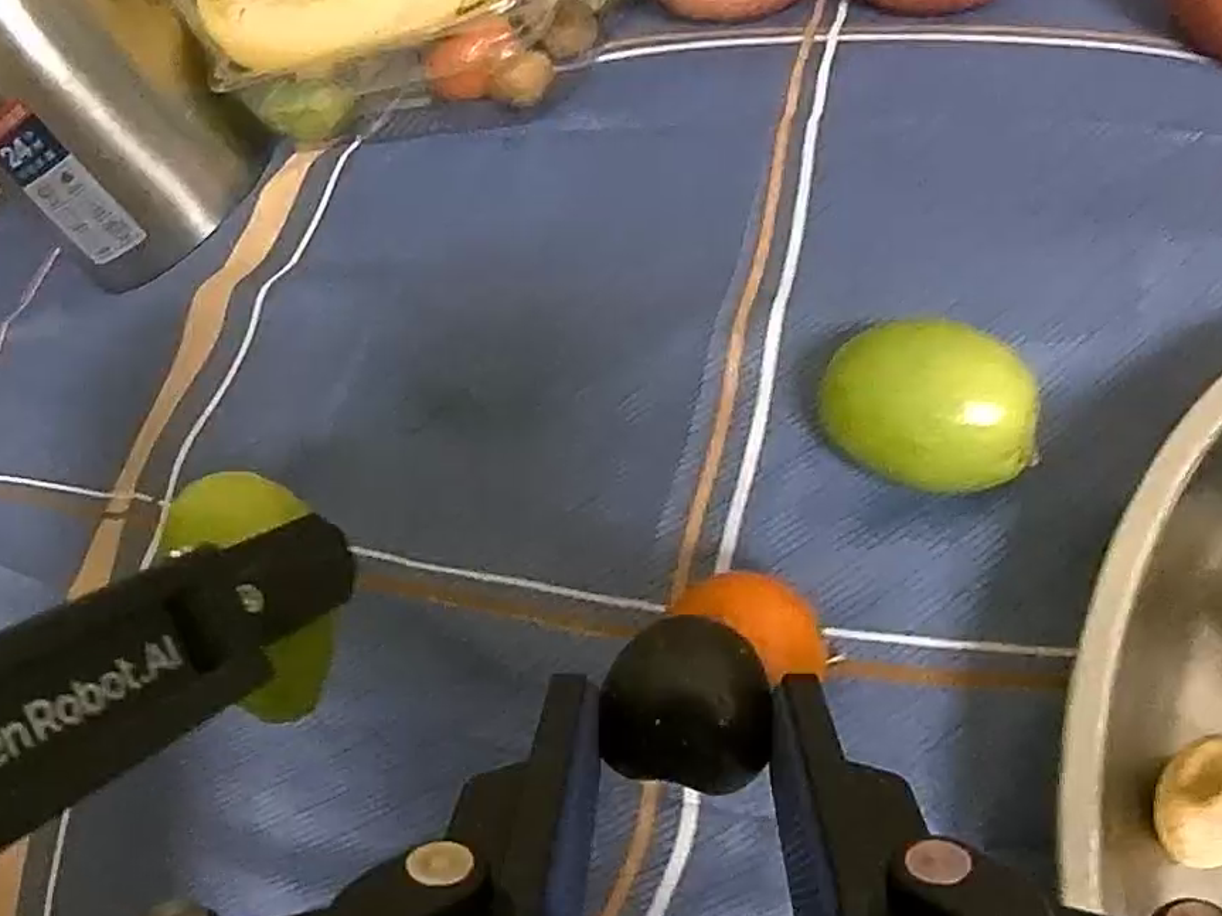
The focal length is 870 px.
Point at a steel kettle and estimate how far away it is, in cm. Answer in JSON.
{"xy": [41, 27], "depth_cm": 24.5}
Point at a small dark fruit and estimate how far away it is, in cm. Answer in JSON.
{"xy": [686, 721], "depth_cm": 11.6}
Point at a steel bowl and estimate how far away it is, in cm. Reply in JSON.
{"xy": [1130, 637], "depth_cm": 14.5}
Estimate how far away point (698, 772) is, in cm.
11.8
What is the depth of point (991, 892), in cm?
7.2
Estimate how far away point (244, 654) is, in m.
0.091
